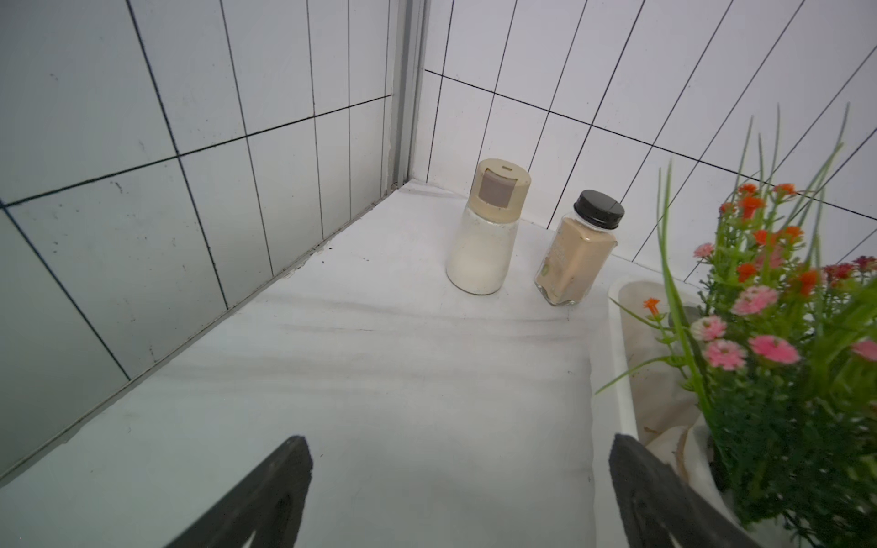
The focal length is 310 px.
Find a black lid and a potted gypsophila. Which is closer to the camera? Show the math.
Black lid: pixel (595, 206), depth ≈ 25.5 cm
Potted gypsophila: pixel (811, 385), depth ≈ 10.3 cm
Compare the depths: 10.3 < 25.5
Closer to the camera: potted gypsophila
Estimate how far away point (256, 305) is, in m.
0.239
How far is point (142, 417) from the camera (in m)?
0.169
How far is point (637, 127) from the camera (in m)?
0.373
